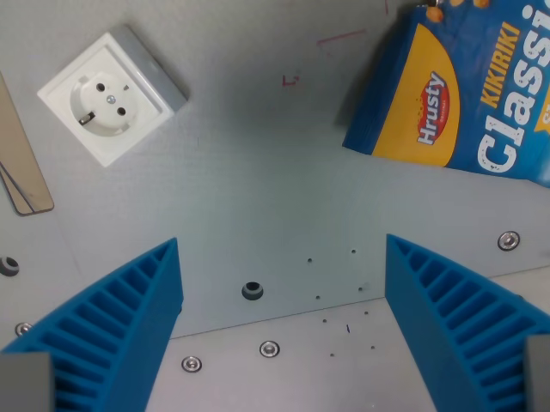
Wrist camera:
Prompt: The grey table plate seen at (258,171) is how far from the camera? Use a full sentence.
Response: Relative to the camera, the grey table plate seen at (258,171) sits at a depth of 39.6 cm.

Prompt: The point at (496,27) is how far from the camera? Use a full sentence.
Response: Relative to the camera, the point at (496,27) sits at a depth of 32.6 cm.

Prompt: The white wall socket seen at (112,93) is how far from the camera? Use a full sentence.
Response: Relative to the camera, the white wall socket seen at (112,93) sits at a depth of 33.8 cm.

